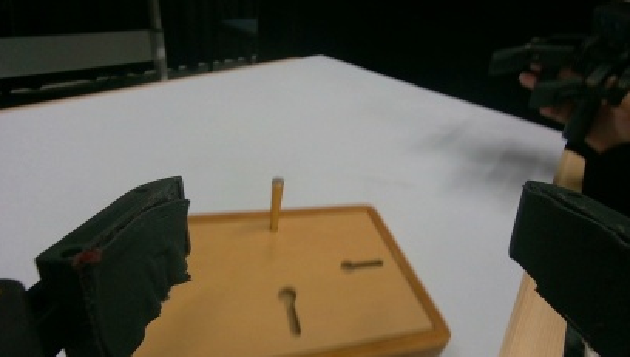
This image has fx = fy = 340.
Range to pixel (x=443, y=249), in inches? Return JSON.
=> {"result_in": 10.7}
Does the camera see the thin wooden peg at (x=277, y=203) at a greater distance than pixel (x=385, y=36)? Return JSON.
=> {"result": false}
What depth does the camera see pixel (x=386, y=176) at, in inches? Return JSON.
=> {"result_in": 14.0}
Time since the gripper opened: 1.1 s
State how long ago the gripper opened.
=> The gripper opened 1.1 s ago.
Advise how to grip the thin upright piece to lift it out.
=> Close the fingers around its sides and pull straight up
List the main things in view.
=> Wooden board with slots, upright peg, white table, dark gripper fingers, a person's hand
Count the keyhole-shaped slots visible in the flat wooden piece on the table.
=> Two
Pixel (x=545, y=133) farther than pixel (x=360, y=274) by, in inches? Return JSON.
=> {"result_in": 12.3}
